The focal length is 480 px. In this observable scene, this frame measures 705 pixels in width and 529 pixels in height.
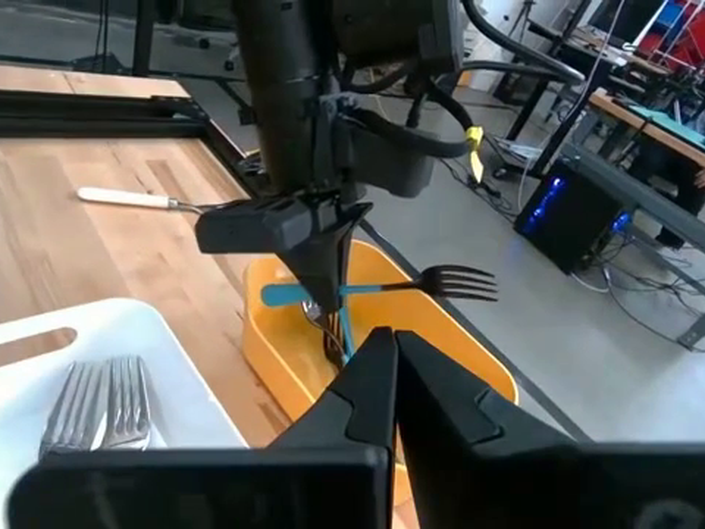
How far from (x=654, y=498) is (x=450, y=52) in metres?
0.248

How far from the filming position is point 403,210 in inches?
104.88

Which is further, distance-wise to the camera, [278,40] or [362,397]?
[278,40]

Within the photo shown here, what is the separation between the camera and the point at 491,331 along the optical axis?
206.6cm

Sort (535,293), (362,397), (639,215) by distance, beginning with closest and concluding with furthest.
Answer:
(362,397), (535,293), (639,215)

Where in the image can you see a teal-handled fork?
(382, 288)

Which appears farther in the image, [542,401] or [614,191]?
[614,191]

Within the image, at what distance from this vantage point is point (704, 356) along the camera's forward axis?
256.3cm

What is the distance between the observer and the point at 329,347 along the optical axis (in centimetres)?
42.0

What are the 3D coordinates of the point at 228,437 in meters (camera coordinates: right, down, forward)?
(-0.066, 0.092, 0.253)

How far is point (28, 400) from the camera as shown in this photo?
0.284 meters

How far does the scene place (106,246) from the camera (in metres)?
0.435

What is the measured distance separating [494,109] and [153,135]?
4.718m

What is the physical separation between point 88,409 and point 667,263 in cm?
344.7

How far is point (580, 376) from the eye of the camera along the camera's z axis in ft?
6.680

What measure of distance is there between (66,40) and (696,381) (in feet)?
12.765

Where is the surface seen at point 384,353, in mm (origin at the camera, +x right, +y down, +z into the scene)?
(6, 17, 89)

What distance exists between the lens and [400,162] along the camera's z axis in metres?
0.281
